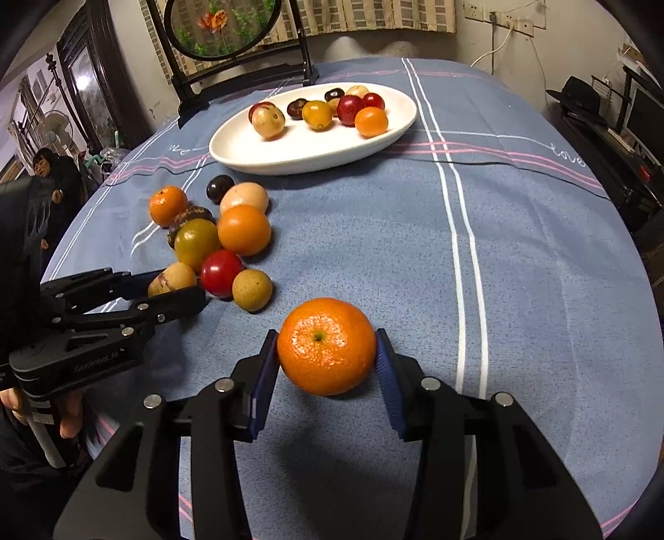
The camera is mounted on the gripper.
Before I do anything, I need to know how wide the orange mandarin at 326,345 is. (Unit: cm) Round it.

approximately 4 cm

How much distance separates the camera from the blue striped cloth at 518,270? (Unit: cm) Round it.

approximately 14 cm

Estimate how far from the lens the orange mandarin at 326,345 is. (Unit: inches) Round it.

approximately 4 in

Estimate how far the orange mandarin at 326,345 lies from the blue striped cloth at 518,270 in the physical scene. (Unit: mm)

approximately 136 mm

